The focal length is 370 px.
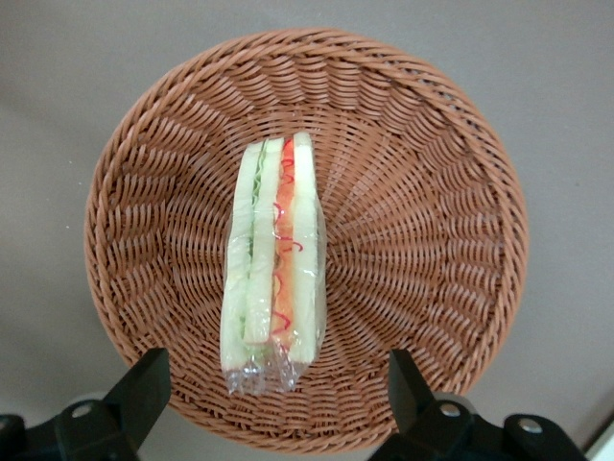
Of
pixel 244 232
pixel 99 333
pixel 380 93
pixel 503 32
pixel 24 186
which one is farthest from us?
pixel 99 333

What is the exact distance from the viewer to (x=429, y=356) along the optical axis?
27.9 cm

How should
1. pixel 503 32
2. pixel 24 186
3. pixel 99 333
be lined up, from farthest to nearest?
pixel 99 333 > pixel 24 186 > pixel 503 32

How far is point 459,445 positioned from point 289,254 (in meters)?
0.123

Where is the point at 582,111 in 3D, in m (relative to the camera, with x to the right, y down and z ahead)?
(0.200, -0.090, 0.270)

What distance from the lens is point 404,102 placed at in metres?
0.231

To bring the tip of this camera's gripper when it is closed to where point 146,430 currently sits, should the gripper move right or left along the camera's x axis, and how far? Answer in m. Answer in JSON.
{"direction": "left", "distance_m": 0.044}

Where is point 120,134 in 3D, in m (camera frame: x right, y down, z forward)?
(-0.117, -0.062, 0.229)

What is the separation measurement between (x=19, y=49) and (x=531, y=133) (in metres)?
0.381

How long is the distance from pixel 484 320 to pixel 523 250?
0.054m

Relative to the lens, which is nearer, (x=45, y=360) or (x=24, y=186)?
(x=24, y=186)

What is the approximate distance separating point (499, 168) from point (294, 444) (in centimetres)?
23.9

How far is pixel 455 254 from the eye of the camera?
0.276 meters

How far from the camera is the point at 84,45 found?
269 millimetres

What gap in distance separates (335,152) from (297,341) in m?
0.145

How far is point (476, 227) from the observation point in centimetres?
25.4

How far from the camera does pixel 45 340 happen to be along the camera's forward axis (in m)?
0.326

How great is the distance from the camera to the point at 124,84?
274mm

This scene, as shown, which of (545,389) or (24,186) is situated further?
(545,389)

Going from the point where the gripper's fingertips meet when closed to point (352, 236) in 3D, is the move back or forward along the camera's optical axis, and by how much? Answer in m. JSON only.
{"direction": "forward", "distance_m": 0.119}

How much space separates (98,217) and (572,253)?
353 mm

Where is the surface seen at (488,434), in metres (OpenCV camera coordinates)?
(0.049, 0.054, 0.100)

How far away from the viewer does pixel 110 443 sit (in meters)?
0.085

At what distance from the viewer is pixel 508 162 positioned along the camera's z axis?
223 millimetres

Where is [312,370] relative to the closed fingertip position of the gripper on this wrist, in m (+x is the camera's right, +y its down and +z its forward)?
(0.014, 0.059, 0.143)

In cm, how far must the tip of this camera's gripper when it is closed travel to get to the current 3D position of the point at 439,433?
8.3

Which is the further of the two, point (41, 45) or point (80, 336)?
point (80, 336)
